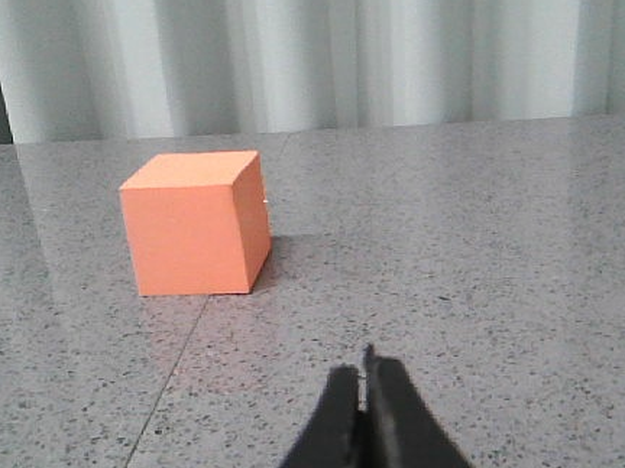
### From the fingertips, how far forward (along the gripper axis) is the orange cube at 193,224?
24.6cm

### What lateral offset separates the orange cube at 193,224 from the gripper's fingertips?
left by 8.8cm

